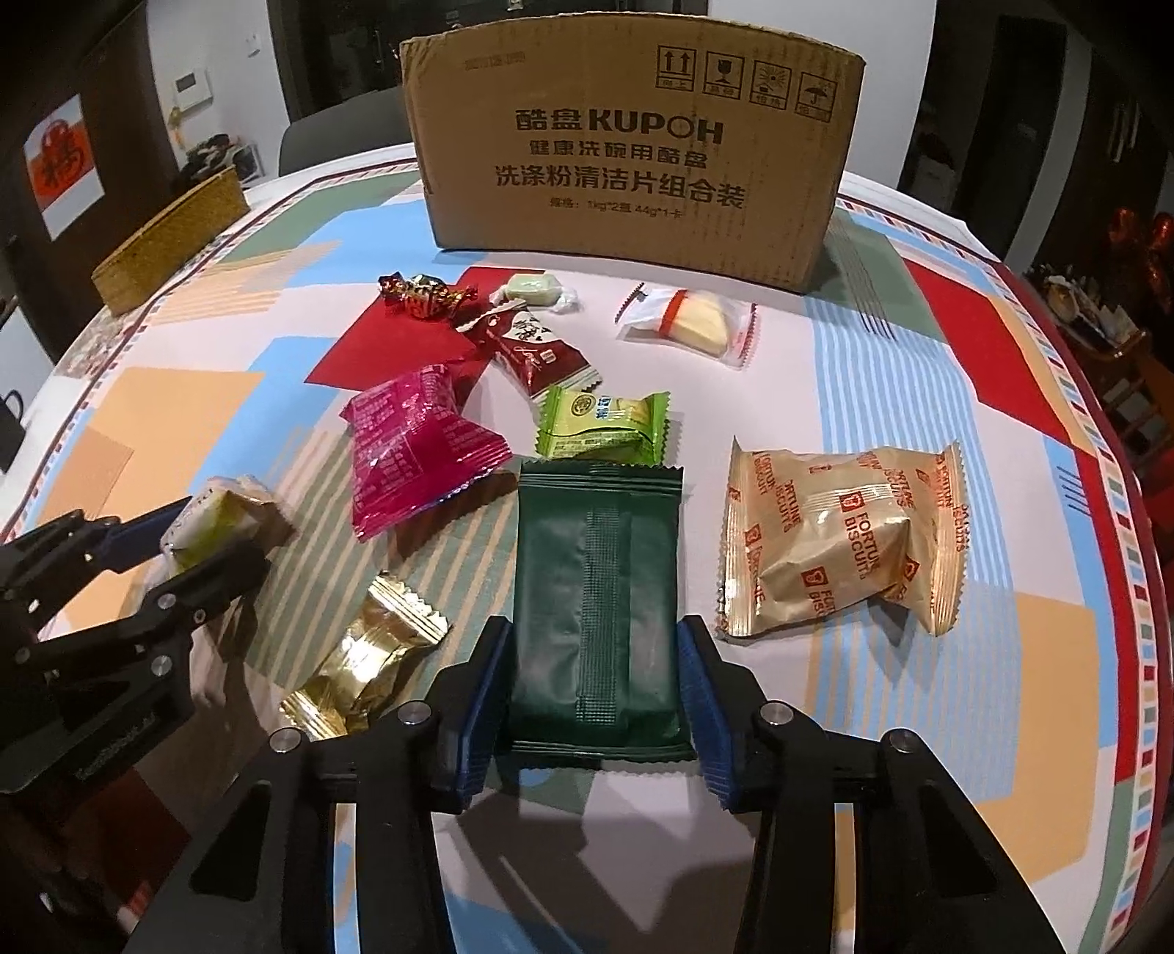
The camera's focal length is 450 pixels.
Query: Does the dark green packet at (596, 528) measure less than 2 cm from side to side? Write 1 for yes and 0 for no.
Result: 0
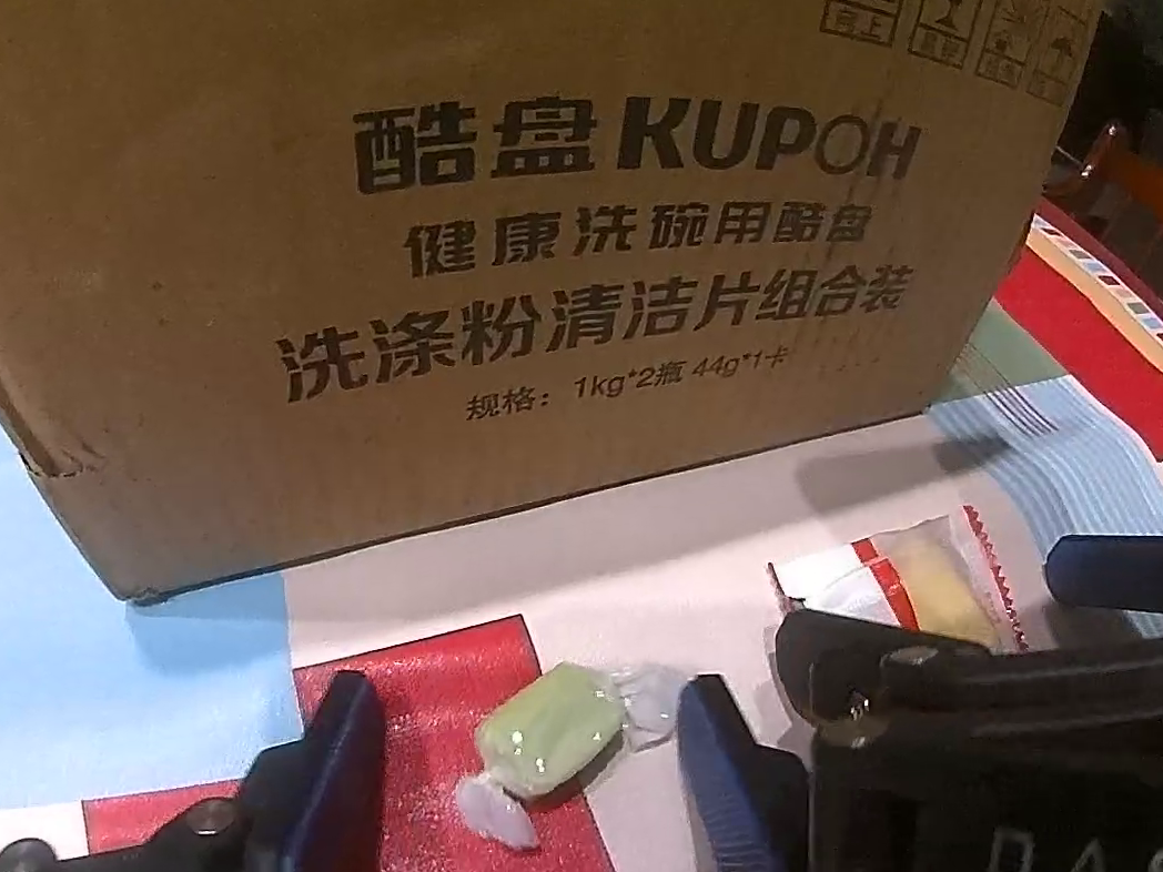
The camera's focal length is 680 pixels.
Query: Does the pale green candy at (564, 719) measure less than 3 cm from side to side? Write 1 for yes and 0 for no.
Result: 1
